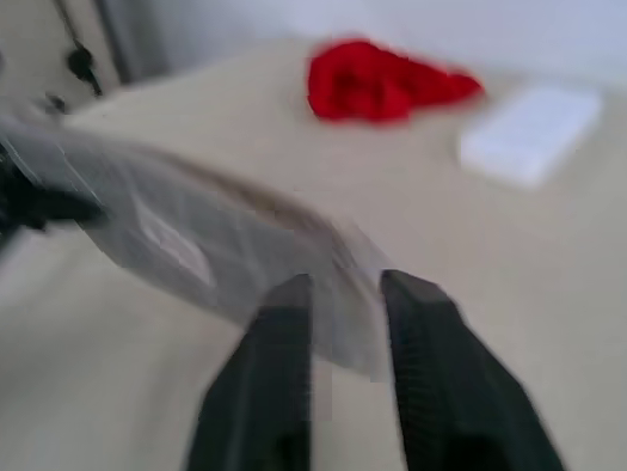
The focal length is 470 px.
Measure the surface at (262, 335) to the surface at (342, 114), straight line. A rough figure will do. -> Approx. 58 cm.
Could you estimate how far the surface at (299, 326) is from the camera? A rough figure will do. -> Approx. 8 cm.
Along the viewing direction, how far away is the surface at (342, 114)? A rough figure will do. -> Approx. 62 cm.
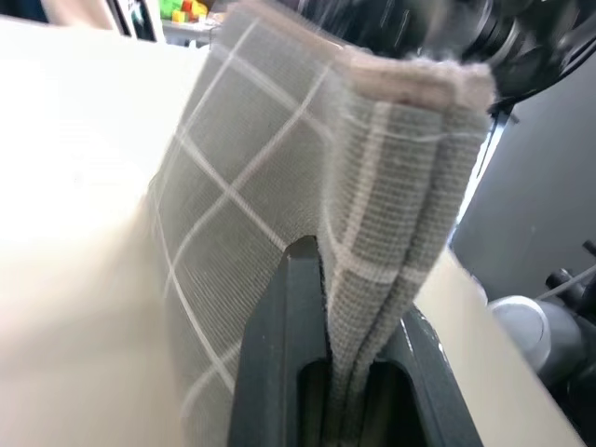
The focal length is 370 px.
Measure the surface at (246, 264) to the surface at (218, 358), straight line. A rough figure will do. -> Approx. 3 cm.
Could you estimate how far the surface at (184, 237) is from the camera? A rough figure will do. -> Approx. 14 cm.
Along the viewing direction, how far away is the surface at (288, 180)? A rough figure will do. -> Approx. 11 cm.
